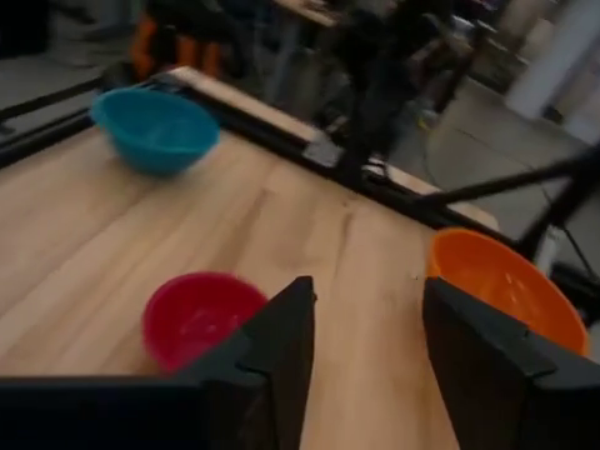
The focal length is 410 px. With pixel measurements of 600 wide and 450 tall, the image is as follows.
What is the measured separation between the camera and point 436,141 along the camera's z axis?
3.60 metres

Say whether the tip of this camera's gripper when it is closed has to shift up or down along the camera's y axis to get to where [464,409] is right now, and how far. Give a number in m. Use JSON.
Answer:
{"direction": "down", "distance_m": 0.018}

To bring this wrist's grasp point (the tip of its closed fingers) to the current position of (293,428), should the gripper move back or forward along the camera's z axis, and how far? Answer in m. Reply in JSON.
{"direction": "back", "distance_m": 0.031}

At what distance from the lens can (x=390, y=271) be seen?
23.42 inches

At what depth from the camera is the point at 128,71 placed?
2.67m

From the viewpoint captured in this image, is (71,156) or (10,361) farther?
(71,156)

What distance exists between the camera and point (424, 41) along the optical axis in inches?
16.84

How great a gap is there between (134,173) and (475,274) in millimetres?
493

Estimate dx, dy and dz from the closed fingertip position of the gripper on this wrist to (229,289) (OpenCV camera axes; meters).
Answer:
(-0.088, 0.042, 0.293)

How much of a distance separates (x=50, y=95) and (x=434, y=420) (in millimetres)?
2380

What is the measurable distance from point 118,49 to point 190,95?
2527mm

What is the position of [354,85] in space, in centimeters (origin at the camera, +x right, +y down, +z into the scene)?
(6.5, -16.6, 47.8)

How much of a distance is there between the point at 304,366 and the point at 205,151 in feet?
1.63

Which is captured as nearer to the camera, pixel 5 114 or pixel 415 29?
pixel 415 29

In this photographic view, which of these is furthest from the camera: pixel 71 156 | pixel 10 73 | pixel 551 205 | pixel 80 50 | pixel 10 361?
pixel 80 50

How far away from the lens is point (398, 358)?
1.533 ft

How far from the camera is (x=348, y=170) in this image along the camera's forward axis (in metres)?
0.73

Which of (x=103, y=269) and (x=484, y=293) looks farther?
(x=484, y=293)

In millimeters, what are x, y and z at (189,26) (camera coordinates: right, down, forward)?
(-649, -1177, 2476)

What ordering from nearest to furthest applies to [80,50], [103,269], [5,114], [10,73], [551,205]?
[103,269] < [551,205] < [5,114] < [10,73] < [80,50]

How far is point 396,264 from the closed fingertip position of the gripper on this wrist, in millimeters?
525

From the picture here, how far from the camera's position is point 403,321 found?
52.1cm

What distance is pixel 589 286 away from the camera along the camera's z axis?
2.487ft

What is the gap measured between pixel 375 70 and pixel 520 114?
17.596ft

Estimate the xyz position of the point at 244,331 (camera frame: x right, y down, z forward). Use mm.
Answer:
(-10, 19, 75)

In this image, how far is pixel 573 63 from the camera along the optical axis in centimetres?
441.0

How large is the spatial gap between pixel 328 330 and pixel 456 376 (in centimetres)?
39.3
